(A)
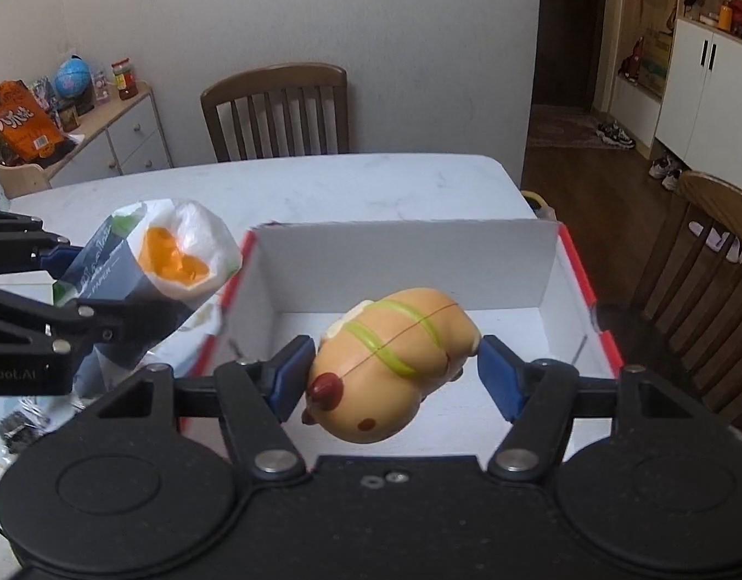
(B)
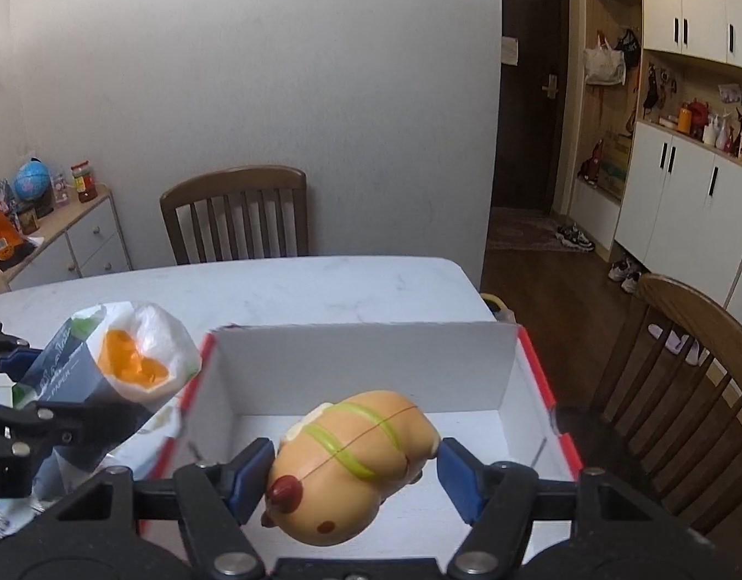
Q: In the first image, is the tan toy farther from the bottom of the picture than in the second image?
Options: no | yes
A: yes
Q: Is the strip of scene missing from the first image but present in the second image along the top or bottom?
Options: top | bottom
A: top
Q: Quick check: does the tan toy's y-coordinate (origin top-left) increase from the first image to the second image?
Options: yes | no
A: yes
